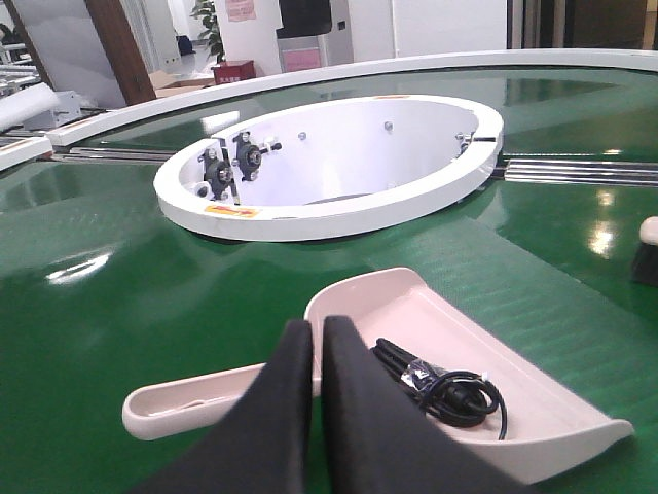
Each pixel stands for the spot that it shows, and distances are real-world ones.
Operator: distance the spot at (x=286, y=151) and the spot at (x=474, y=61)
Tell me briefly.
Robot: About 71.8 centimetres, straight-line.
Operator: How far away does the spot at (x=72, y=61) sit from the point where this was shot? Tell me briefly.
Robot: Roughly 191.2 centimetres.
Operator: Which of the spot at (x=440, y=131) and the spot at (x=474, y=61) is the camera farther from? Answer in a sentence.
Robot: That would be the spot at (x=474, y=61).
Operator: What's the depth of the spot at (x=275, y=416) in this frame? Answer in a sentence.
Robot: It's about 8.1 centimetres away.
Operator: At what distance from the camera does the spot at (x=579, y=418) appear? Answer in a sentence.
Robot: It's about 34.5 centimetres away.
Operator: How far back from the lens is the spot at (x=327, y=297)? Tell me briefly.
Robot: Around 43.9 centimetres.
Operator: Where along the depth axis is the spot at (x=286, y=151), counting from the camera? Tell me briefly.
Robot: Maybe 114.3 centimetres.
Operator: distance between the spot at (x=275, y=416) and the spot at (x=327, y=297)? Tell me briefly.
Robot: Just about 36.1 centimetres.
